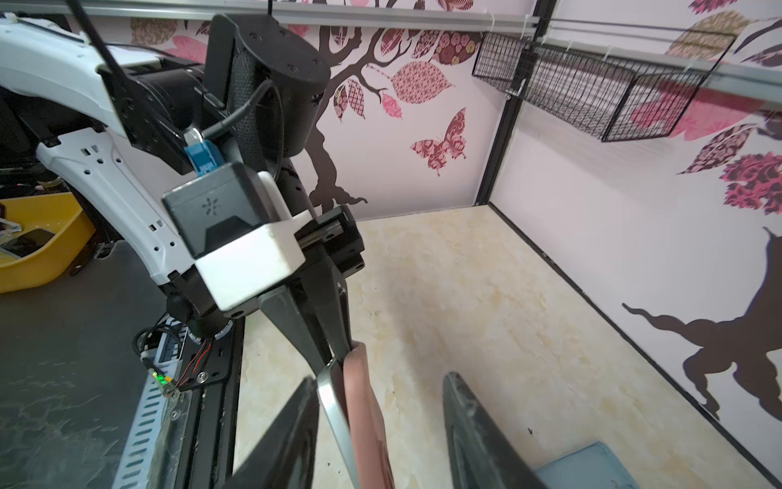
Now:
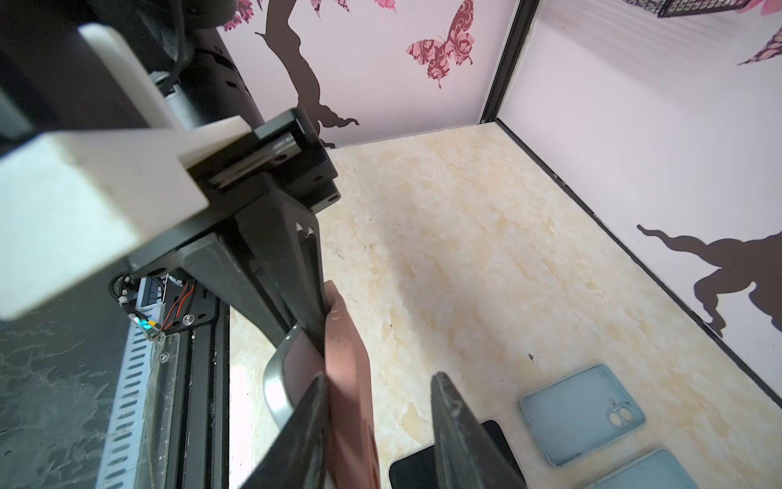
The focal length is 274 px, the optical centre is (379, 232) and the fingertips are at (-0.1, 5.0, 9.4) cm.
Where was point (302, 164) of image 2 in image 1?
[342, 241]
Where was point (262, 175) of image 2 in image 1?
[319, 246]
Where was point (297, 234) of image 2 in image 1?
[338, 290]
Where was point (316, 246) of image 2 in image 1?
[346, 302]
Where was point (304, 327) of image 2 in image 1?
[338, 360]
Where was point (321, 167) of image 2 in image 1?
[355, 243]
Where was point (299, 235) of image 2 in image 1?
[338, 290]
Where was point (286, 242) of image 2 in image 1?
[332, 293]
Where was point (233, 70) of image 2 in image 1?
[298, 179]
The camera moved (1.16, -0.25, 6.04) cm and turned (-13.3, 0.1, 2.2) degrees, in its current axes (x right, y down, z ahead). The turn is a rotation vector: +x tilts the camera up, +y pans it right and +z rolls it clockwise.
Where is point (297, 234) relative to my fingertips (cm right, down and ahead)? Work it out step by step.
Match in image 1: (338, 290)
Lens distortion: small
Without the rotation = (338, 290) rotated by (13.3, -0.1, -2.2) degrees = (339, 227)
Shift in x = 339 - 297 = 42 px
Pixels from centre = 339 - 379 = -40 px
Depth = (focal length * move right - pixels from centre * move ahead) / shift = (274 * 1.16 - (-40) * 6.04) / 42 = (317.84 - (-241.6)) / 42 = 559.44 / 42 = 13.3 cm
Right of the camera = (x - centre x) * depth / focal length = (297 - 379) * 13.3 / 274 = -4.0 cm
Down from the camera = (y - centre y) * depth / focal length = (234 - 232) * 13.3 / 274 = 0.1 cm
From the fingertips = (right, down, depth) - fingertips = (-4.0, 0.1, 13.3) - (-0.1, 5.0, 9.4) = (-3.9, -4.9, 3.9) cm
Between the fingers? no
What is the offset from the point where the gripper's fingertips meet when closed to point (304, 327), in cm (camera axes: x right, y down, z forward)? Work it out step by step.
Match in image 1: (338, 360)
Lens distortion: small
Without the rotation = (338, 360) rotated by (13.3, -0.1, -2.2) degrees = (344, 290)
Shift in x = 344 - 304 = 40 px
Pixels from centre = 344 - 379 = -35 px
Depth = (focal length * move right - pixels from centre * move ahead) / shift = (274 * 1.16 - (-35) * 6.04) / 40 = (317.84 - (-211.4)) / 40 = 529.24 / 40 = 13.2 cm
Right of the camera ≈ -3.6 cm
Down from the camera ≈ 4.3 cm
From the fingertips = (right, down, depth) - fingertips = (-3.6, 4.3, 13.2) - (-0.1, 5.0, 9.4) = (-3.5, -0.7, 3.8) cm
Between the fingers? no
